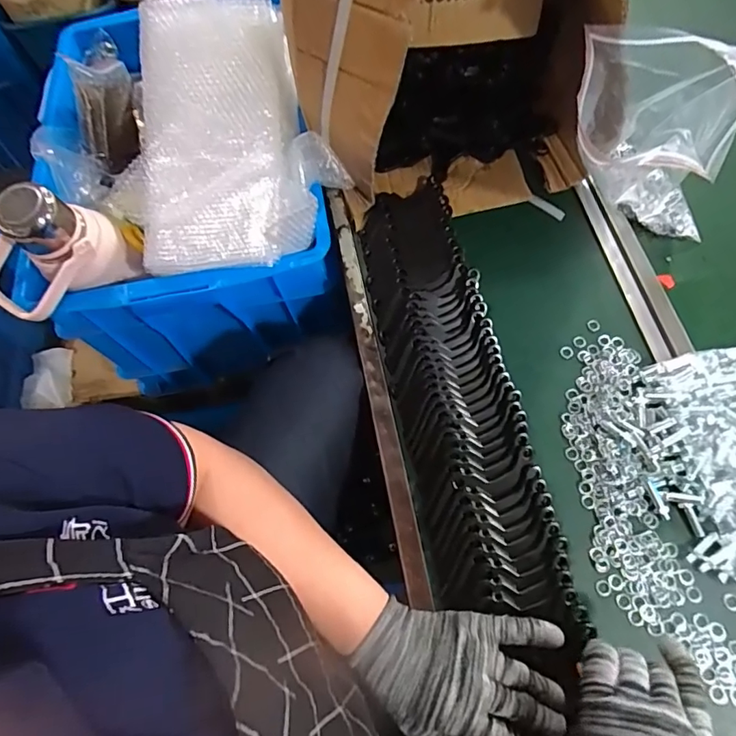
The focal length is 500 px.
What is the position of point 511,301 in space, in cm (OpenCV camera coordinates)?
(15.7, -7.2, 55.1)

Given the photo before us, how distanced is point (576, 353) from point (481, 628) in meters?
0.280

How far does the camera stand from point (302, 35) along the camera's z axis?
48.1cm

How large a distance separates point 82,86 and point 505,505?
78.4 centimetres

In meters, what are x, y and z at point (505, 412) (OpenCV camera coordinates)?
(0.128, 0.041, 0.469)

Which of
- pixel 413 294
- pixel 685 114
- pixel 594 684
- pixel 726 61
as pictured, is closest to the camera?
pixel 594 684

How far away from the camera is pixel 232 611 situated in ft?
0.891

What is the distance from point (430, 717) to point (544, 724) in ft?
0.264

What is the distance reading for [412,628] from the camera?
1.326 ft

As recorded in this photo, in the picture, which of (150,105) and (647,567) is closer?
(647,567)

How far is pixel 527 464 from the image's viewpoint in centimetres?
44.9

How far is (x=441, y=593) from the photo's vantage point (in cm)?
43.0

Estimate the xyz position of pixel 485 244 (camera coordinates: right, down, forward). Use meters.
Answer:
(0.138, -0.144, 0.587)

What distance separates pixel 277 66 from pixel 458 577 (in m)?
0.556

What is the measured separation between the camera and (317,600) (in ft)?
1.307

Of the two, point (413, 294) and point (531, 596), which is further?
point (413, 294)

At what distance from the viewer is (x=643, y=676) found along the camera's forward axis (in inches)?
13.20

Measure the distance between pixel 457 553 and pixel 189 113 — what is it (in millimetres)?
540

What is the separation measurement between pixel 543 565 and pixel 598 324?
0.837 feet

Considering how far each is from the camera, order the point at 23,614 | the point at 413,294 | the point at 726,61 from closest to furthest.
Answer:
1. the point at 23,614
2. the point at 726,61
3. the point at 413,294

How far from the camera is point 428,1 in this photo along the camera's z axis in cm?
46.1

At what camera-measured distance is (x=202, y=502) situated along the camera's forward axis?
1.269 ft

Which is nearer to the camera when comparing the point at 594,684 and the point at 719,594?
the point at 594,684
